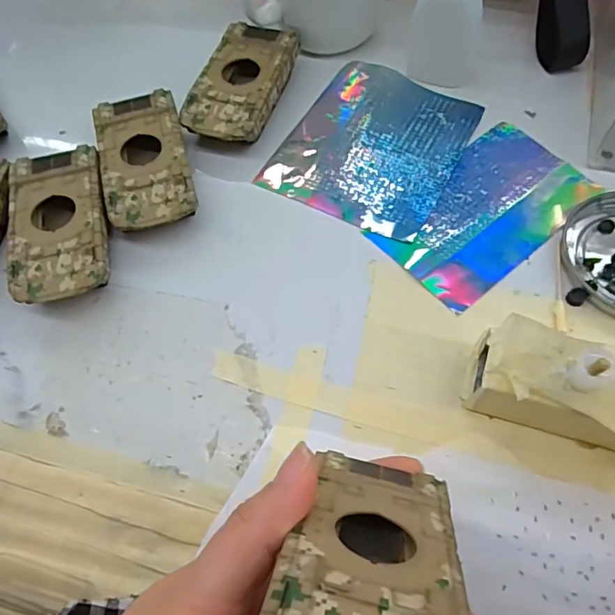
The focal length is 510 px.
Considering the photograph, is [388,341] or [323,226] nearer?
[388,341]

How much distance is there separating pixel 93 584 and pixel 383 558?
13.6cm

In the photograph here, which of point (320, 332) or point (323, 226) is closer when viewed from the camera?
point (320, 332)

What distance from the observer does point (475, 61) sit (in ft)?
1.149

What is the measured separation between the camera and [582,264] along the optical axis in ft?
0.900

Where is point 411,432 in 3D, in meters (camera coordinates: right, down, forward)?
(0.049, 0.058, 0.237)

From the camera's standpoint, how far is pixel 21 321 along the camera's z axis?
0.277m

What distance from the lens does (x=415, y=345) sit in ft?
0.845

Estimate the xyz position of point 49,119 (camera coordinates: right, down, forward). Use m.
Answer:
(-0.265, -0.193, 0.522)

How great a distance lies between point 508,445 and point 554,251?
0.368ft

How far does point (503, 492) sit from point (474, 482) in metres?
0.012

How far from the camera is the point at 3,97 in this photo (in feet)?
1.592

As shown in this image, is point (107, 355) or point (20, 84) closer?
point (107, 355)

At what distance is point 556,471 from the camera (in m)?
0.225

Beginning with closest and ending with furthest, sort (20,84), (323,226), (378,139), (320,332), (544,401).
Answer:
(544,401) < (320,332) < (323,226) < (378,139) < (20,84)

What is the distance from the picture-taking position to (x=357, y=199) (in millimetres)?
302

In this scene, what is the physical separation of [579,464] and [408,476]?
92 mm

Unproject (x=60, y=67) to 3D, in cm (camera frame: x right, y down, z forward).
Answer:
(-25.2, -24.4, 51.9)

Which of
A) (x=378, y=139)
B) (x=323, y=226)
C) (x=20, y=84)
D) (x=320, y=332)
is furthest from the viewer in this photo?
(x=20, y=84)

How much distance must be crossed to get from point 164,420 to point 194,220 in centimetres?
12.1

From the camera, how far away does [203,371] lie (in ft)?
0.850

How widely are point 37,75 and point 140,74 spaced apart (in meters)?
0.099

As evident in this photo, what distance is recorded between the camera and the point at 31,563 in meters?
0.217
